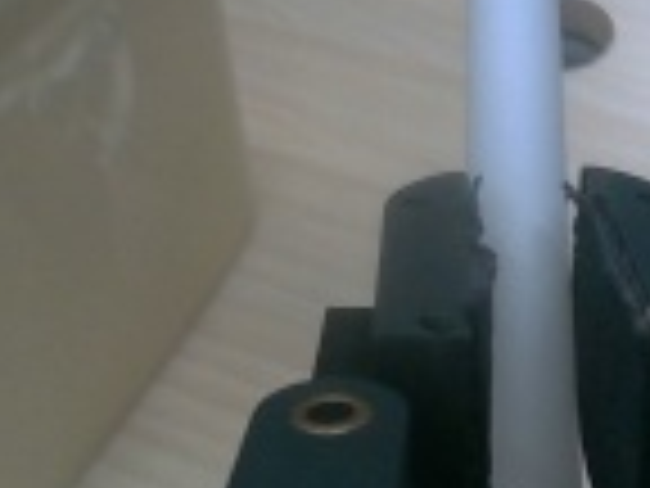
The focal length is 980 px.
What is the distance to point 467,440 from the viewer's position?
0.076 meters

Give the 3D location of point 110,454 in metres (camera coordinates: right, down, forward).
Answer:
(-0.055, 0.055, 0.269)

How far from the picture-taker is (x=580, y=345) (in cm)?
9.0

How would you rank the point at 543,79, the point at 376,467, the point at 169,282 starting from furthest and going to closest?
the point at 169,282 → the point at 543,79 → the point at 376,467

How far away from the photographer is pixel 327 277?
0.296m

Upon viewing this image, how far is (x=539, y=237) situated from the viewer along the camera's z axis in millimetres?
95

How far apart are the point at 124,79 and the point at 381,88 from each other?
0.475 feet

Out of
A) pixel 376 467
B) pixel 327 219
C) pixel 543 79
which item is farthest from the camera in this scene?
pixel 327 219

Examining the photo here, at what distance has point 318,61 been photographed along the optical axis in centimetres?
36.2

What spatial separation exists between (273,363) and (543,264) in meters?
0.191

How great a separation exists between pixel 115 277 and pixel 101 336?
0.051 feet

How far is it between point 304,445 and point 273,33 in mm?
324

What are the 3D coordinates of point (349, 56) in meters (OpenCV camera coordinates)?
(0.010, -0.070, 0.362)

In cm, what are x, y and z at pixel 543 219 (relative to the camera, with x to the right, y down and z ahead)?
(2.2, -0.2, 9.6)

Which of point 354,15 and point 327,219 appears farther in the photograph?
point 354,15

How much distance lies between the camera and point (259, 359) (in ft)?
0.921

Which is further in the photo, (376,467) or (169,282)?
(169,282)

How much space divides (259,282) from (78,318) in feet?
0.231

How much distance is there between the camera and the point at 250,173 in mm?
297

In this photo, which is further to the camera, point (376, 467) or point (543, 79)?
point (543, 79)

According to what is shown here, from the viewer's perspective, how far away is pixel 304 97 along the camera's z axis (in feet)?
1.150

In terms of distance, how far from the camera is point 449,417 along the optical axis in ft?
0.249

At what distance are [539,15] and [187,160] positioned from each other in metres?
0.157
